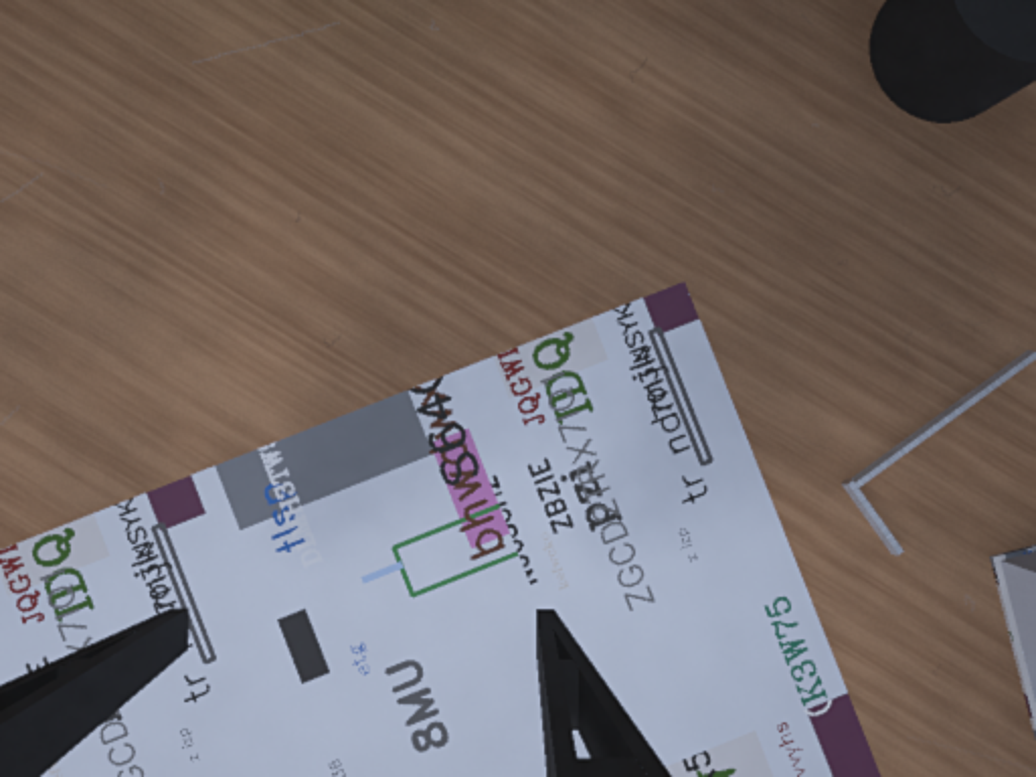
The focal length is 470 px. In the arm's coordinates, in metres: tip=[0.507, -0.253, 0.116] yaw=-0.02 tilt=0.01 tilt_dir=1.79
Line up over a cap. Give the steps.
Cap: at (954, 55)
Where the gripper would land: (393, 581)
Gap right in the image ≈ 0.153 m
Gap up in the image ≈ 0.149 m
Image right, in the arm's axes = (cos(yaw), sin(yaw)) = (cos(-0.02), sin(-0.02)) = (1.000, -0.020)
Image up, in the arm's axes = (-sin(yaw), cos(yaw)) = (0.020, 1.000)
Move = gap right × image right + gap up × image up = 0.153 × (1.000, -0.020) + 0.149 × (0.020, 1.000) = (0.156, 0.146) m
New position = tip + move = (0.507, -0.253) + (0.156, 0.146) = (0.663, -0.107) m
Length of the move = √(0.156² + 0.146²) = 0.214 m
Lined up before the move (within 0.02 m)? 0.214 ≥ 0.02, so no
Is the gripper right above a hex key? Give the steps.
Hex key: at (921, 438)
Where the gripper would land: (393, 581)
Gap right in the image ≈ 0.159 m
Gap up in the image ≈ 0.045 m
Image right, in the arm's axes = (cos(yaw), sin(yaw)) = (cos(-0.02), sin(-0.02)) = (1.000, -0.020)
Image up, in the arm's axes = (-sin(yaw), cos(yaw)) = (0.020, 1.000)
Move = gap right × image right + gap up × image up = 0.159 × (1.000, -0.020) + 0.045 × (0.020, 1.000) = (0.160, 0.042) m
New position = tip + move = (0.507, -0.253) + (0.160, 0.042) = (0.667, -0.211) m
Length of the move = √(0.160² + 0.042²) = 0.165 m
Lined up (within 0.02 m)? 0.165 ≥ 0.02, so no
